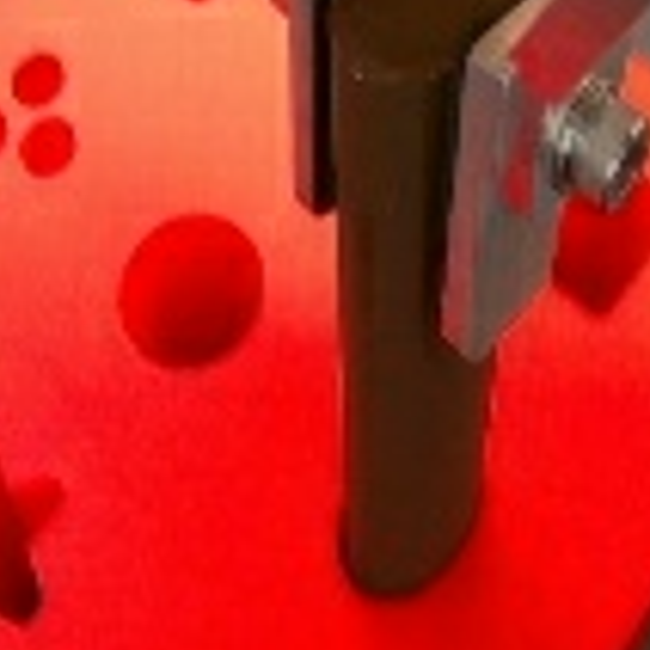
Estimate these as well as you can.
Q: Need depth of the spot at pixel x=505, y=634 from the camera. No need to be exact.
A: around 19cm
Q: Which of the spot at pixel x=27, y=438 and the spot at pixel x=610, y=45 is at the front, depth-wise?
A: the spot at pixel x=610, y=45
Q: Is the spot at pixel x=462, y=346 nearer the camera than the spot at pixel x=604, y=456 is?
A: yes
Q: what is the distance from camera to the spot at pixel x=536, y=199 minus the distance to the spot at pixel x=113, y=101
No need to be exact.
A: around -15cm
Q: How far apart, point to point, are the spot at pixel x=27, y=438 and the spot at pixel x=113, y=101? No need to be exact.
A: around 8cm
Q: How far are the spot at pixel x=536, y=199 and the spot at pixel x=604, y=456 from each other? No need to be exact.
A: around 10cm
